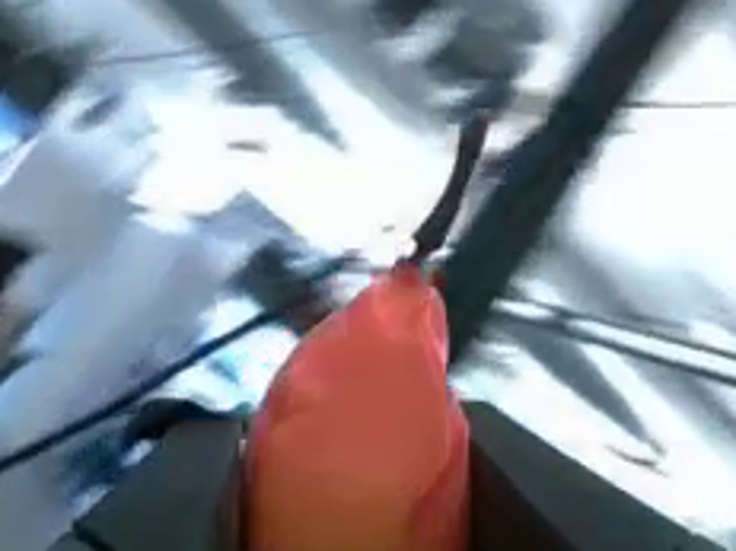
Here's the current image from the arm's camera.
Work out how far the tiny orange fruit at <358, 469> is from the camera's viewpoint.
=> 3.5 in
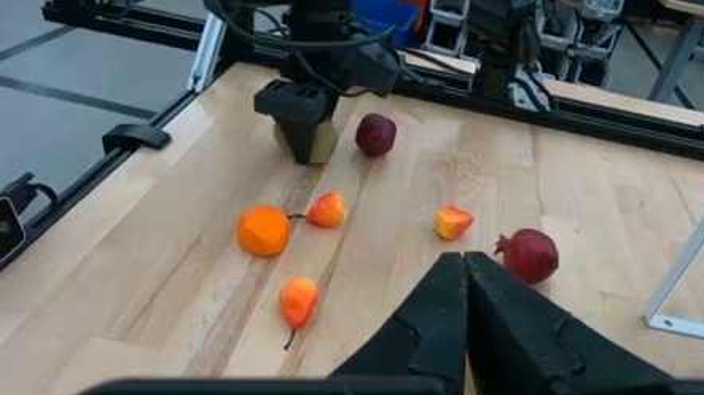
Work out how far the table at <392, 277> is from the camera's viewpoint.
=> 17.2 in
